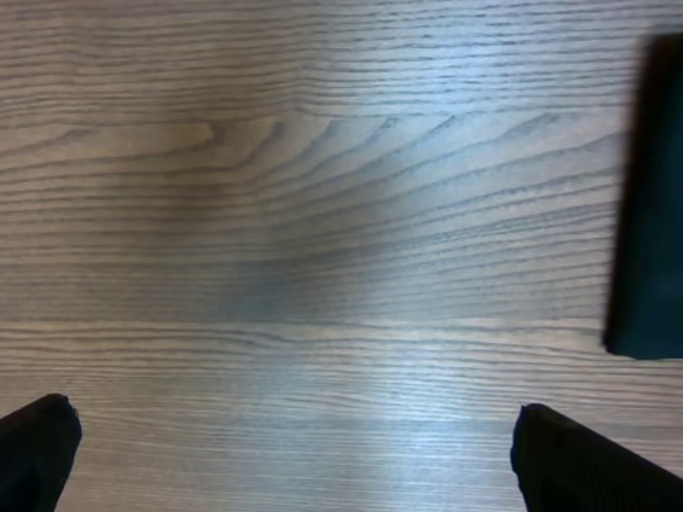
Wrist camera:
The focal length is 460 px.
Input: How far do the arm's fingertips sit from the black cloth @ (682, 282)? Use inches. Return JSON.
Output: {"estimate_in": 10.9}
